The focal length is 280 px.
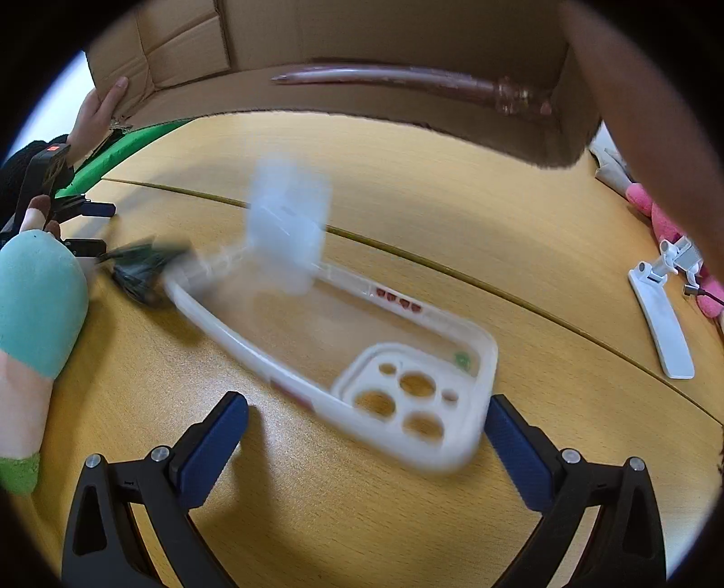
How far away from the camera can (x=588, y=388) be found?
0.117m

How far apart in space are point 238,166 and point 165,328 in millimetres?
212

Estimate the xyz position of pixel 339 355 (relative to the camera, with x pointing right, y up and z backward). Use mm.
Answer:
(-11, -20, -133)

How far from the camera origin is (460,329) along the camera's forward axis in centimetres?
13.6

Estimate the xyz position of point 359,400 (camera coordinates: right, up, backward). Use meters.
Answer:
(-0.002, -0.039, -0.119)

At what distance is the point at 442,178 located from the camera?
0.769 feet

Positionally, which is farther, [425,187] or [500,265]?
[425,187]

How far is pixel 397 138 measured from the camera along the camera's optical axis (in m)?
0.300

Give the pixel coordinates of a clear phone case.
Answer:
(362, 357)

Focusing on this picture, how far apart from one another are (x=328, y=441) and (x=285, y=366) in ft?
0.137

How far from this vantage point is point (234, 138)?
1.122 ft

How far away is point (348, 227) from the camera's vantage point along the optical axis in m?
0.185

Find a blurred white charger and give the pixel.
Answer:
[287, 230]

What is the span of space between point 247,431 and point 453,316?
0.377ft

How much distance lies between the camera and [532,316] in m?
0.146

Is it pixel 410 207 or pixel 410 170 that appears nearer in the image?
pixel 410 207

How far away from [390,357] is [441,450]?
50 millimetres

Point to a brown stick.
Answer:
(407, 79)

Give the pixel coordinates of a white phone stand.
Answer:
(663, 312)

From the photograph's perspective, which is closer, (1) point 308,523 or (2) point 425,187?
(1) point 308,523

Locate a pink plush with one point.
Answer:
(665, 221)

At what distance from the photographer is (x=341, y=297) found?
15.5cm
